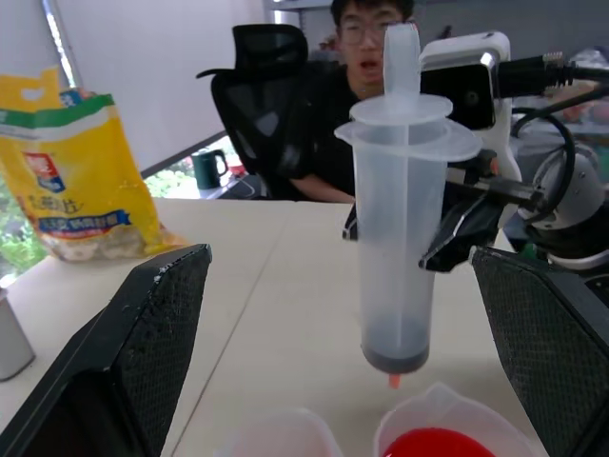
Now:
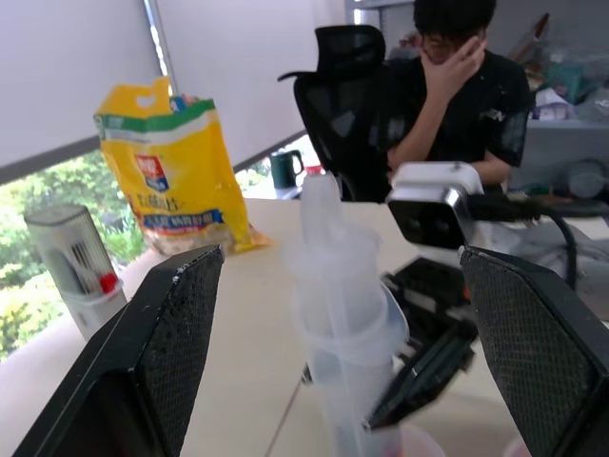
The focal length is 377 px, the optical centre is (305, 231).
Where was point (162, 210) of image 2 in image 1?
[58, 213]
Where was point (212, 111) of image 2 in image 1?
[111, 107]
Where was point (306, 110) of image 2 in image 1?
[225, 109]
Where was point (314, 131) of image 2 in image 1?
[235, 131]
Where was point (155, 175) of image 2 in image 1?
[48, 174]
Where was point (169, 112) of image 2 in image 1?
[62, 107]
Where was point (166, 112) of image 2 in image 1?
[57, 107]
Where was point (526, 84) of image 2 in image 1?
hidden
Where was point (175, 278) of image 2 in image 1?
on the gripper
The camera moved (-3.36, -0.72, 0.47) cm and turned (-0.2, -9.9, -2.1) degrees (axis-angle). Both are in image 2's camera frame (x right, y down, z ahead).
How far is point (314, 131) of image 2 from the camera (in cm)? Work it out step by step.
In image 1: (235, 131)
Lens distortion: small
With the camera's turn undone = (235, 131) rotated by (0.2, 9.9, 2.1) degrees = (305, 130)
Parallax in x = 305 − 314 = -9 px, too small to triangulate
Estimated depth ≈ 121.2 cm
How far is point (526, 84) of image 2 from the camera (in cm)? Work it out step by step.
In image 1: hidden, so can't triangulate
Estimated depth ≈ 96.6 cm
